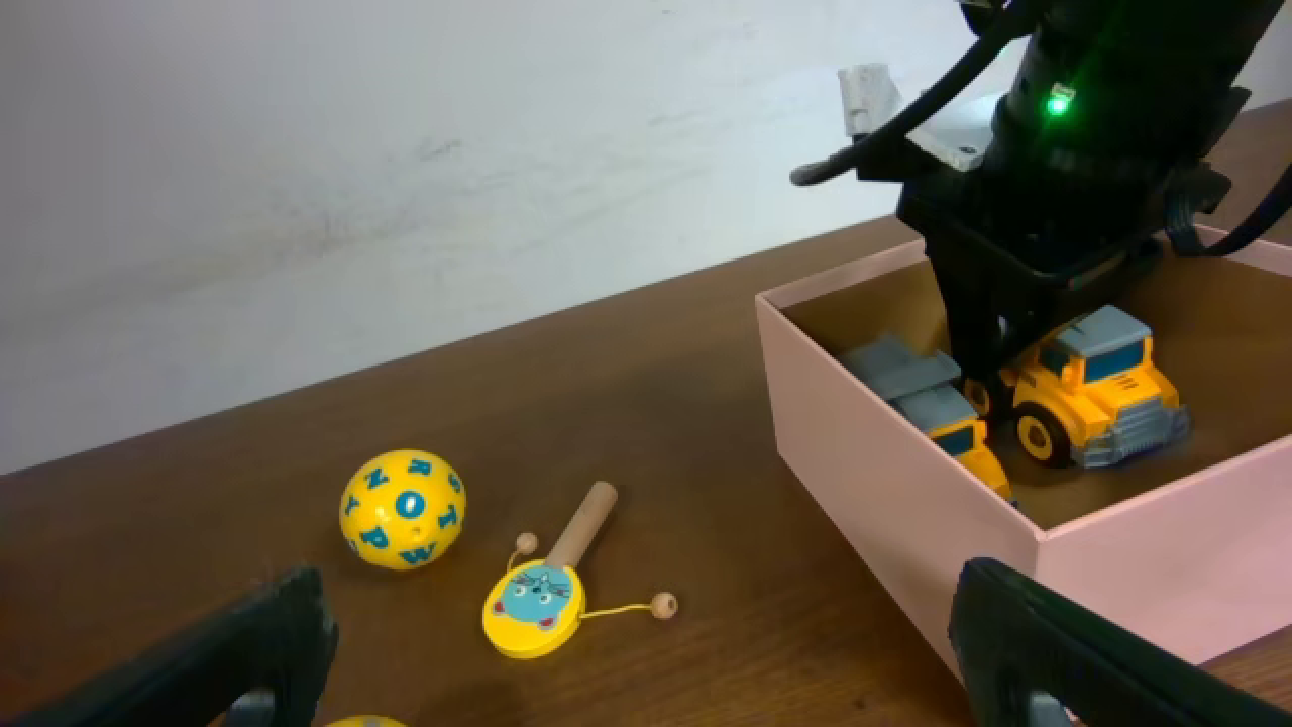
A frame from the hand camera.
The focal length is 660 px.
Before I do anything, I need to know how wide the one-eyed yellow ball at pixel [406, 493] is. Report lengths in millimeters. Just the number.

61

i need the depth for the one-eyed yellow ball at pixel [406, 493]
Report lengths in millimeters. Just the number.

331

